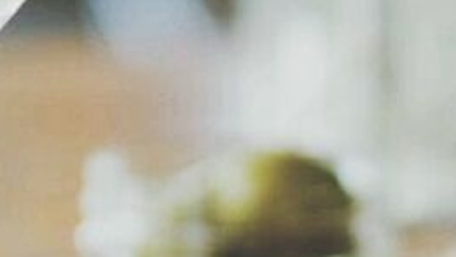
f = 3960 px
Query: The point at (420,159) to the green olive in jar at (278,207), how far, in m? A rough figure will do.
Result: Around 0.17 m.
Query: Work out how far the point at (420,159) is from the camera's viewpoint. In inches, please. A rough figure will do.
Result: Depth: 39 in.
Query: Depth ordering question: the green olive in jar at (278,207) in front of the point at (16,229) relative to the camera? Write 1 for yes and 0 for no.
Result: 1
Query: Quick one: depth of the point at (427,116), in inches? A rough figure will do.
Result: The point at (427,116) sits about 39 in away.
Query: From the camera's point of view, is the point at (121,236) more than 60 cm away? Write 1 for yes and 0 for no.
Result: 1
